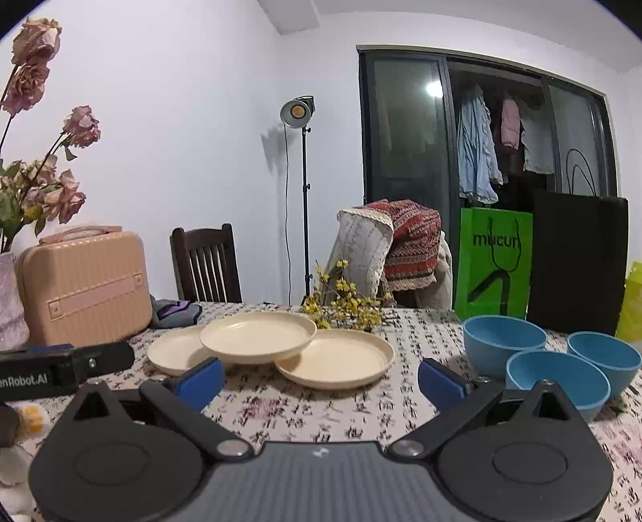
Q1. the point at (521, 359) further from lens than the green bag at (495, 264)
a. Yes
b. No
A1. b

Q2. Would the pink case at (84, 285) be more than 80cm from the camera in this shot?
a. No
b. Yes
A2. a

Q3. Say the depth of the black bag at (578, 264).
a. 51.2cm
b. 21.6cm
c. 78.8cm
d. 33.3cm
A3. a

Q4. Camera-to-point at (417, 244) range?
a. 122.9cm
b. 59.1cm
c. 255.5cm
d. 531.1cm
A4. a

